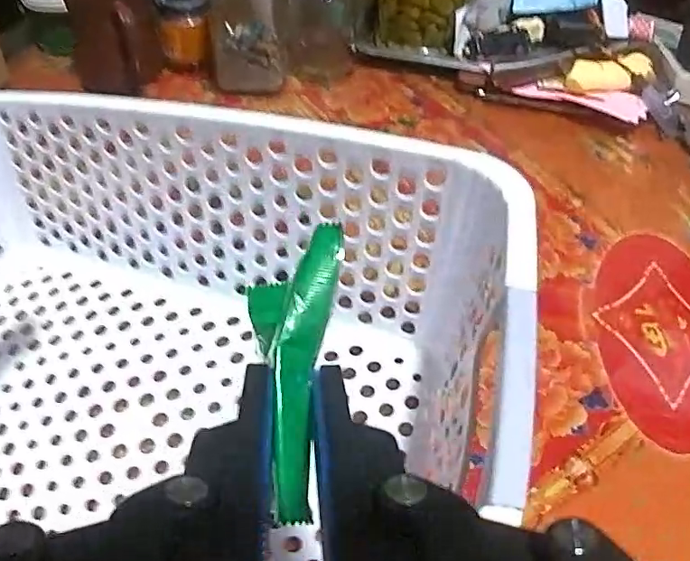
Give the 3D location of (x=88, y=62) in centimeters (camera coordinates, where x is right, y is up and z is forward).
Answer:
(-24.0, 20.4, 45.3)

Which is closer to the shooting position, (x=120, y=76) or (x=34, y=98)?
(x=34, y=98)

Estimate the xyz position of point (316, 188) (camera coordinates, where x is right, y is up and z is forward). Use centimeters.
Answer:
(-1.2, 4.1, 24.4)

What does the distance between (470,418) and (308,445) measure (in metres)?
0.084

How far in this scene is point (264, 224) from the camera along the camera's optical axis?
0.267 m

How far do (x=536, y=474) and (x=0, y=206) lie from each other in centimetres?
33.8

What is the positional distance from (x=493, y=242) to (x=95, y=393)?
0.204 meters

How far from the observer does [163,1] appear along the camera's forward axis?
0.455 meters

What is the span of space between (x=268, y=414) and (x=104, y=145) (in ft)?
0.688

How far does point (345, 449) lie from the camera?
0.092 metres

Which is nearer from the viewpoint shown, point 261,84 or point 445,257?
point 445,257

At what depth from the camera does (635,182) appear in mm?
410

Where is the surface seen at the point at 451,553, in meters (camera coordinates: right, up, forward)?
(0.014, -0.035, 0.065)

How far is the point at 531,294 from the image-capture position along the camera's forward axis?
0.166m

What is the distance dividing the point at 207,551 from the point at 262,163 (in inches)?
7.74

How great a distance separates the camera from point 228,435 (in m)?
0.093

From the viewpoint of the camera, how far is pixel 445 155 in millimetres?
216

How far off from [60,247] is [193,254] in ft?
0.331

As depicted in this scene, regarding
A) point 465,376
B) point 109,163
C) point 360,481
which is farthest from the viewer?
point 109,163

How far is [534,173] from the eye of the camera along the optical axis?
41.0cm

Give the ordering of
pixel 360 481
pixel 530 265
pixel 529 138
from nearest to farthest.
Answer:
pixel 360 481 → pixel 530 265 → pixel 529 138

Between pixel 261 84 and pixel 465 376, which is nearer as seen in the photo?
pixel 465 376

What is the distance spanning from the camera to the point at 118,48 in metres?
0.440
